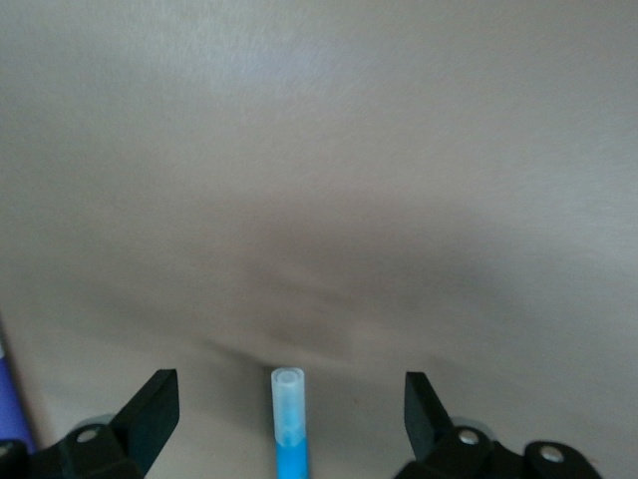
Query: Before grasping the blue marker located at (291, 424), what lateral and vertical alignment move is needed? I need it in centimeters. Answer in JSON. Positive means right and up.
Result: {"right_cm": -0.3, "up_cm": -3.1}
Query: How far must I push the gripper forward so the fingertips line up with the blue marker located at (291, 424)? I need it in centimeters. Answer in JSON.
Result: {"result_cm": 1.8}
